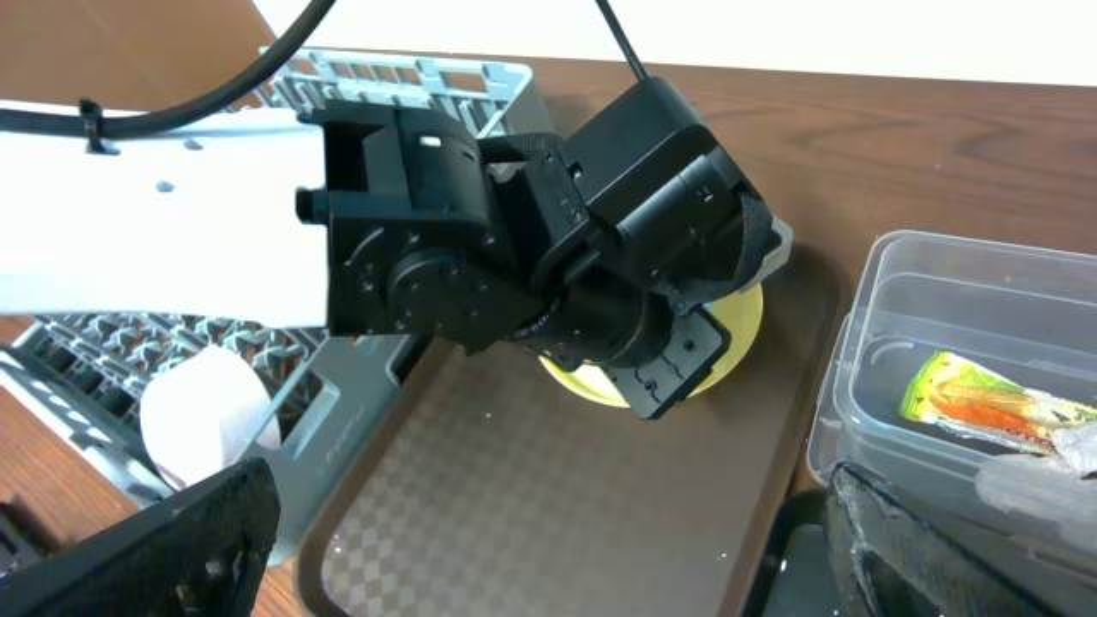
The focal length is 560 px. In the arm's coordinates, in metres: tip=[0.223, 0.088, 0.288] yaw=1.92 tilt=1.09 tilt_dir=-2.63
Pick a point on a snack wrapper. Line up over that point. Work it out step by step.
Snack wrapper: pixel (962, 396)
Spot straight below the gripper: below the picture
Gap right in the picture ≈ 0.182 m
Gap up in the picture ≈ 0.129 m
Picture right, in the arm's axes = (cos(yaw), sin(yaw)) = (cos(1.92), sin(1.92)) = (-0.342, 0.940)
Picture up, in the arm's axes = (-sin(yaw), cos(yaw)) = (-0.940, -0.342)
Move = gap right * picture right + gap up * picture up = 0.182 * (-0.342, 0.940) + 0.129 * (-0.940, -0.342) = (-0.184, 0.127) m
Goal = tip + move = (0.223, 0.088) + (-0.184, 0.127) = (0.039, 0.215) m
Distance to move = sqrt((-0.184)^2 + 0.127^2) = 0.224 m
Lined up to begin with (within 0.02 m)? 0.224 >= 0.02, so no
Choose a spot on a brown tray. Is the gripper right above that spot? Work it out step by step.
Brown tray: pixel (527, 504)
Spot straight below the gripper: below the picture
Gap right in the picture ≈ -0.103 m
Gap up in the picture ≈ 0.094 m
Picture right, in the arm's axes = (cos(yaw), sin(yaw)) = (cos(1.92), sin(1.92)) = (-0.342, 0.940)
Picture up, in the arm's axes = (-sin(yaw), cos(yaw)) = (-0.940, -0.342)
Move = gap right * picture right + gap up * picture up = -0.103 * (-0.342, 0.940) + 0.094 * (-0.940, -0.342) = (-0.053, -0.129) m
Goal = tip + move = (0.223, 0.088) + (-0.053, -0.129) = (0.170, -0.041) m
Distance to move = sqrt((-0.053)^2 + (-0.129)^2) = 0.139 m
Lined up (within 0.02 m)? 0.139 >= 0.02, so no
